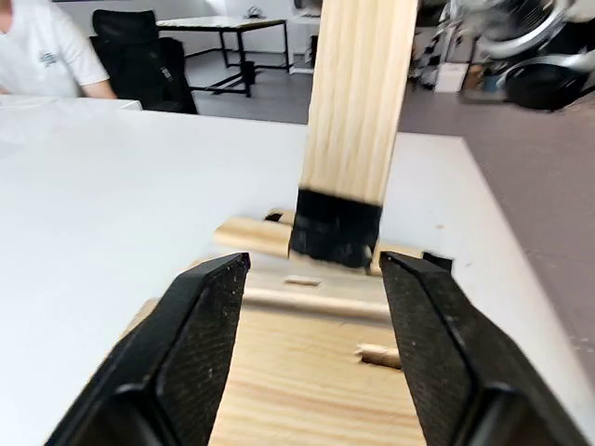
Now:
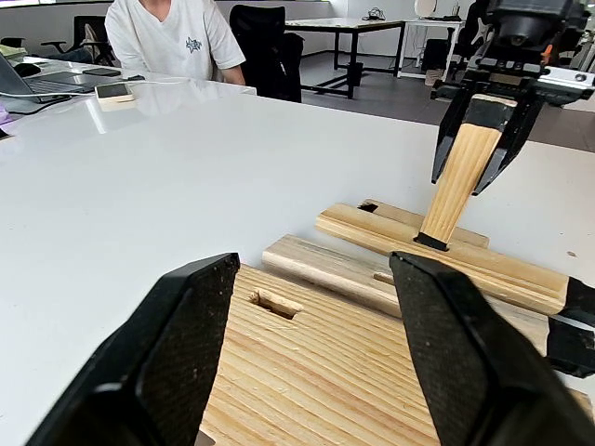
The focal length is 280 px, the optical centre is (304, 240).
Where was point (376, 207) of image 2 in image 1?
[280, 216]
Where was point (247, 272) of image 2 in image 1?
hidden
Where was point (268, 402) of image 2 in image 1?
hidden
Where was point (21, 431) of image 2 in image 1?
out of view
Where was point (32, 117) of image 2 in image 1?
out of view
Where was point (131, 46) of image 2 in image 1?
out of view
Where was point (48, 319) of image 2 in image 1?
out of view
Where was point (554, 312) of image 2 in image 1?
hidden
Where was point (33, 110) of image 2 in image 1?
out of view
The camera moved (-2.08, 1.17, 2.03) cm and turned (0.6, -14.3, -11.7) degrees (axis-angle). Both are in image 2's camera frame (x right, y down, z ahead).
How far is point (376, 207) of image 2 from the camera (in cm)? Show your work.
Match in image 1: (280, 216)
Lens distortion: small
Without the rotation = (280, 216) rotated by (-0.6, 14.3, 11.7) degrees = (355, 221)
Parallax in x = 355 - 376 = -21 px
Pixels from centre = 355 - 304 = 51 px
Depth = (focal length * move right - pixels from centre * move ahead) / parallax = (280 * (-2.08) - 51 * 2.03) / (-21) = (-582.4 - 103.53) / (-21) = -685.93 / (-21) = 32.7 cm
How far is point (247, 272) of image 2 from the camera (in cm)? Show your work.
Match in image 1: hidden, so can't triangulate
Depth by eye ≈ 22.2 cm
